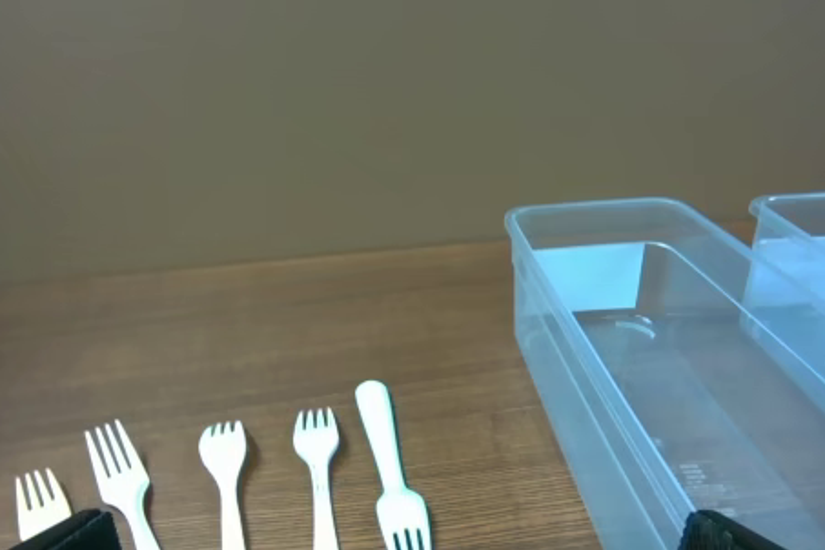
Prompt: Is moving left what the white fork at (121, 476) must do to come in line with the stationary gripper? Yes or no?
Response: No.

Prompt: would the gripper's fingertips end up short of the white fork at (121, 476) after going 100 millimetres forward? Yes or no?
Response: Yes.

